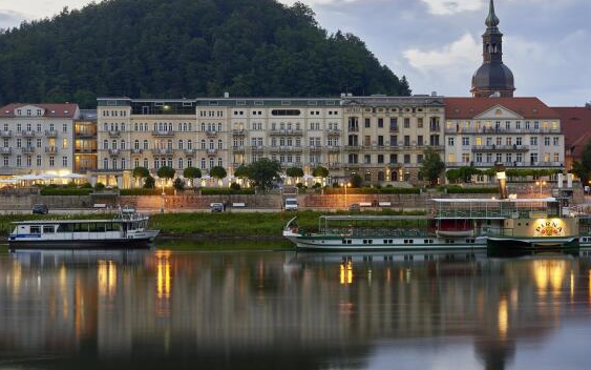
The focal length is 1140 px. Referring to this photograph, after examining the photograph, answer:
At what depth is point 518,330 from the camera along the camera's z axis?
3665cm

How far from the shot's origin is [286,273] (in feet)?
172

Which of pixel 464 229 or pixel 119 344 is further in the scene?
pixel 464 229

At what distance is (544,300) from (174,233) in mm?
35909

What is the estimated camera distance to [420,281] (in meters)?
49.8

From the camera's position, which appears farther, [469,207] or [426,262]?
[469,207]

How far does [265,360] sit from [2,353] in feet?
25.4

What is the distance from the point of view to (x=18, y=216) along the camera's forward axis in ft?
257

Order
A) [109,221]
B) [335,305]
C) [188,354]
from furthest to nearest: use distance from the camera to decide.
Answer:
[109,221]
[335,305]
[188,354]

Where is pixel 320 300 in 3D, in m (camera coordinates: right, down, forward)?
(0.96, 4.38, 43.39)

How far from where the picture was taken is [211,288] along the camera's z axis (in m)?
46.6

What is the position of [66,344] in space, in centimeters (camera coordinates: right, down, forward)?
(-686, 477, 3401)

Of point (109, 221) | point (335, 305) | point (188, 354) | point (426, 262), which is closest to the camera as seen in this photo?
point (188, 354)

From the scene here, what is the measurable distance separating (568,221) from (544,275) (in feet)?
47.7

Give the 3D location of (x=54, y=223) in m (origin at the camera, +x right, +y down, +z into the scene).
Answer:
(-14.95, 2.37, 70.25)

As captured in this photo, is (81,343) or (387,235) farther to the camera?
(387,235)

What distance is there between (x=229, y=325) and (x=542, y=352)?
10.2 meters

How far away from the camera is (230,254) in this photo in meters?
62.0

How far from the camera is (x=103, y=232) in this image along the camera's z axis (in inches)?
2743

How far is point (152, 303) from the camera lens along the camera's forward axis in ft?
139

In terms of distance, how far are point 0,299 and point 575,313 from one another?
21.7 meters

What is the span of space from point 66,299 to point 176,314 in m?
6.64

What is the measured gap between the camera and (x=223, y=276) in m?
50.5
